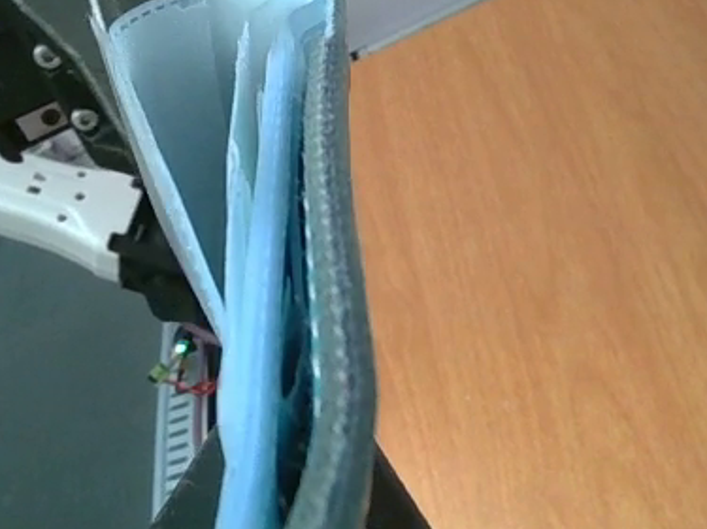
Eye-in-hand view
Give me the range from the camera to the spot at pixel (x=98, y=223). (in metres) 0.461 m
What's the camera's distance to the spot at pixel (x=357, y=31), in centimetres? 74.7 cm
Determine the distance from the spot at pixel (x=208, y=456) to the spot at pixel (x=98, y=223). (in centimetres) 41.2 cm
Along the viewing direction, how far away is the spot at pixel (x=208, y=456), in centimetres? 7.8 cm
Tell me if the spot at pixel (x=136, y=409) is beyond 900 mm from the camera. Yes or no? no
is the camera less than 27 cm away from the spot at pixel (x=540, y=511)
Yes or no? no
